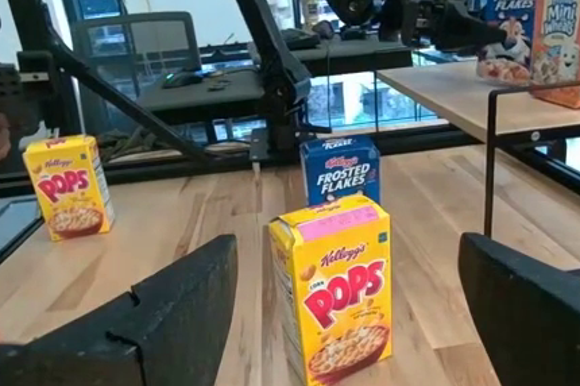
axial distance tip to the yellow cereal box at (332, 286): 14.6cm
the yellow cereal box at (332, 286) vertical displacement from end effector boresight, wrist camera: Down: 11.2cm
